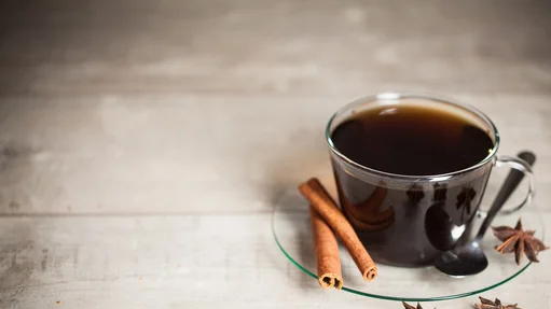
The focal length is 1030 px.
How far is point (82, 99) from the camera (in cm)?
73.2
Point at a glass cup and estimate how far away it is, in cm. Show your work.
Position in the image: (414, 198)
Edges: (341, 202), (531, 170)
Apparent span = sqrt((531 - 341)^2 + (202 - 170)^2) = 193 px
True span: about 10.2 cm
Distance from the camera = focal length * true span / apparent span = 1030 * 10.2 / 193 = 54.4 cm
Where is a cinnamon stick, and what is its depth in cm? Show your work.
Position in the image: (339, 226)
Edges: (306, 181), (374, 278)
Apparent span = sqrt((374 - 306)^2 + (278 - 181)^2) = 118 px
True span: about 6.5 cm
Distance from the camera = focal length * true span / apparent span = 1030 * 6.5 / 118 = 56.7 cm
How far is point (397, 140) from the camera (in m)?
0.558
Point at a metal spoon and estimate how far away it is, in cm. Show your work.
Position in the image: (472, 249)
Edges: (452, 275), (532, 153)
Apparent span = sqrt((532 - 452)^2 + (275 - 153)^2) = 146 px
True span: about 7.8 cm
Distance from the camera = focal length * true span / apparent span = 1030 * 7.8 / 146 = 55.0 cm
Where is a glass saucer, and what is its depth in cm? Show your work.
Position in the image: (390, 275)
Edges: (276, 242), (526, 268)
Apparent span = sqrt((526 - 276)^2 + (268 - 242)^2) = 251 px
True span: about 13.3 cm
Distance from the camera = focal length * true span / apparent span = 1030 * 13.3 / 251 = 54.6 cm
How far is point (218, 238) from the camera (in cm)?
59.2
